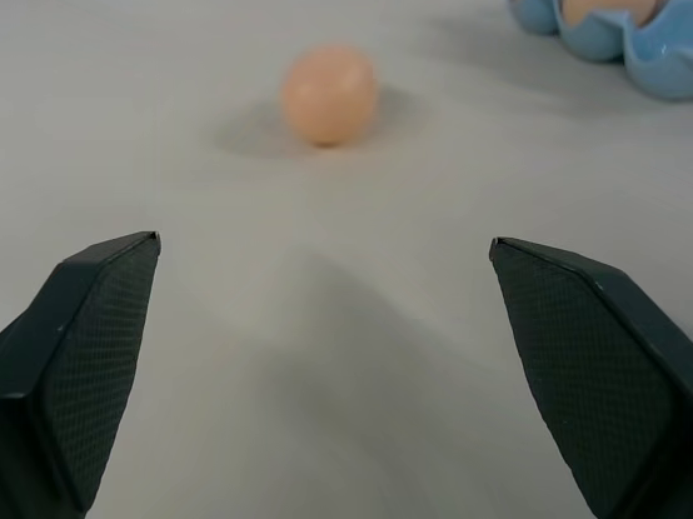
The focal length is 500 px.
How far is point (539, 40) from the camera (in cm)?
29.2
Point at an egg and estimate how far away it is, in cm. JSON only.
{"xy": [329, 94], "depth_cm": 19.6}
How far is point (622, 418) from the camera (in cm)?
6.4
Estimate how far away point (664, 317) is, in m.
0.066
